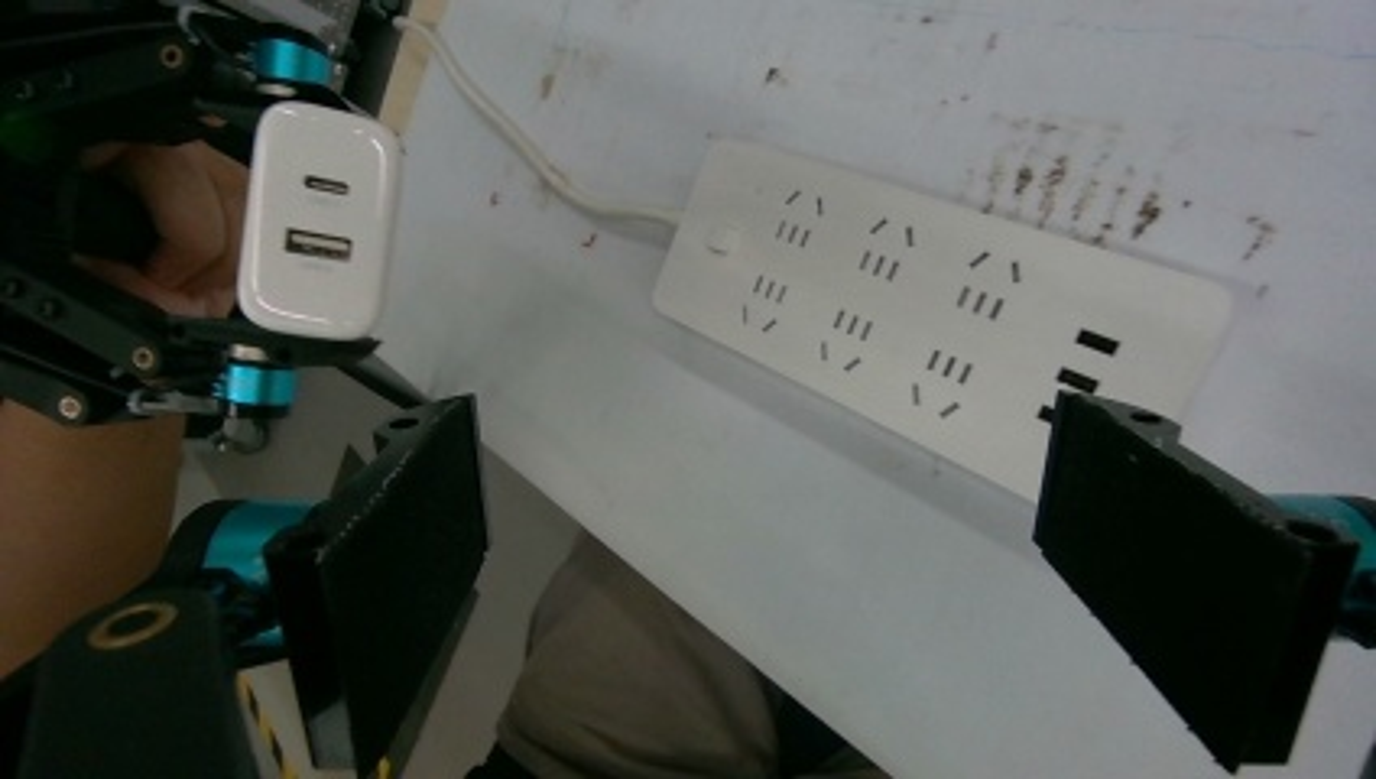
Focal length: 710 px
Input: In camera depth, does carrying the charger to the power strip take it farther from the lens or closer to the lens?
Output: farther
Input: Would the power strip need to be nudged right or left to be horizontally centred in the image?
Output: left
Input: Direction check: does moving the charger to the power strip mean going left or right in the image?
Output: right
